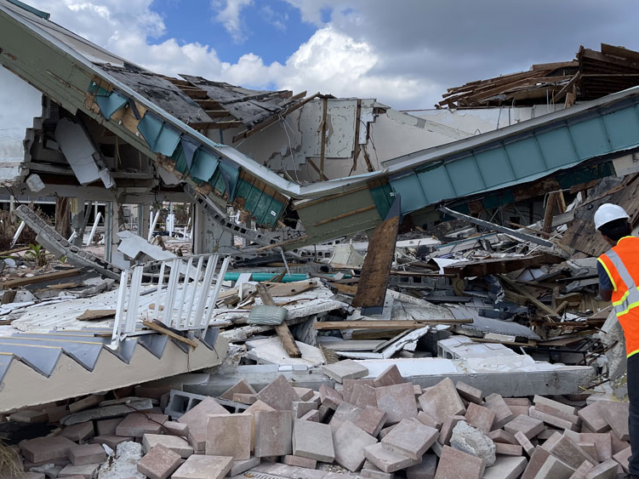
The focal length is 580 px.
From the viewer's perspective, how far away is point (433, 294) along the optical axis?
38.9ft

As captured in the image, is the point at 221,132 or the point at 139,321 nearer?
the point at 139,321

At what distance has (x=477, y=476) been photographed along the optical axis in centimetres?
429

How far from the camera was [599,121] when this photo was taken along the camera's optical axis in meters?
9.41

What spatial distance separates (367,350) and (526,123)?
4753 mm

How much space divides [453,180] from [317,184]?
7.87 ft

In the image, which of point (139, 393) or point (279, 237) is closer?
point (139, 393)

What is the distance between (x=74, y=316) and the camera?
925 centimetres

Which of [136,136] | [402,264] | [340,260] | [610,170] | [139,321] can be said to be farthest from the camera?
[340,260]

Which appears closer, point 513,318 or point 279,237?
point 513,318

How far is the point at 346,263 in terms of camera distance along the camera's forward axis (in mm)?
18793

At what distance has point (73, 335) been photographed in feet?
19.1

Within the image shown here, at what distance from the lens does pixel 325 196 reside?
10.3 metres

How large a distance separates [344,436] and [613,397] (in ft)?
9.07

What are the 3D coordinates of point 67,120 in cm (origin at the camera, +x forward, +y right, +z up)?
(1515, -649, 307)

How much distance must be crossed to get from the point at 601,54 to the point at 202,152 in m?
8.01

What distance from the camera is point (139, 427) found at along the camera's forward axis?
17.1ft

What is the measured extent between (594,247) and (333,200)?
5522 mm

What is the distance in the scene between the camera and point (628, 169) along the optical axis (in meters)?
9.50

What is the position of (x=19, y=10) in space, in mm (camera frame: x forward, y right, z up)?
(13566, -6909, 5270)

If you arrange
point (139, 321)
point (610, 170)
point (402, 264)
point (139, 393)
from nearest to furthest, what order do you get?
point (139, 393) → point (139, 321) → point (610, 170) → point (402, 264)

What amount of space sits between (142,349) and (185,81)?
11.3 metres

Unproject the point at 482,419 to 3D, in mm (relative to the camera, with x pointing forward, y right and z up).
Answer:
(5076, 1446, -1589)
